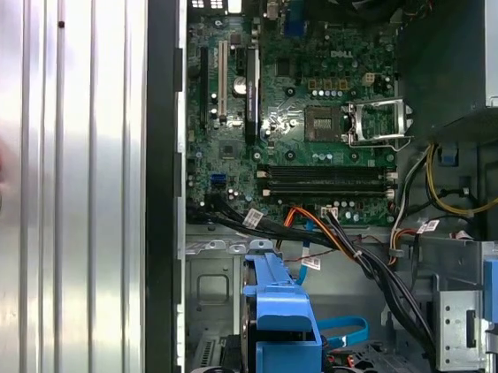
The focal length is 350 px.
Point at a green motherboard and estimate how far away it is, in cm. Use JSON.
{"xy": [315, 116], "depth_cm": 40.6}
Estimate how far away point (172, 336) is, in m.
0.245
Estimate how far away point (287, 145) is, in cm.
40.7
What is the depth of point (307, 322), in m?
0.115
